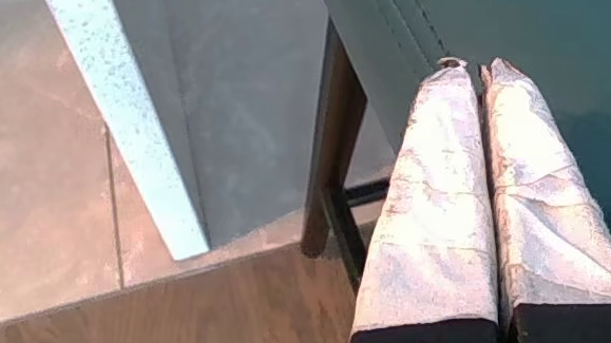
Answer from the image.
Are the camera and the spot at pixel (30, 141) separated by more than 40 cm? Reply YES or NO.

YES.

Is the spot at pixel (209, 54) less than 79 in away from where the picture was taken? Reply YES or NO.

YES.

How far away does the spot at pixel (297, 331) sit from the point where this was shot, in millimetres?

About 775 mm.

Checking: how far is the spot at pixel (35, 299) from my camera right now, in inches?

About 31.9 in.

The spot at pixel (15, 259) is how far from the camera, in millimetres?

About 840 mm.

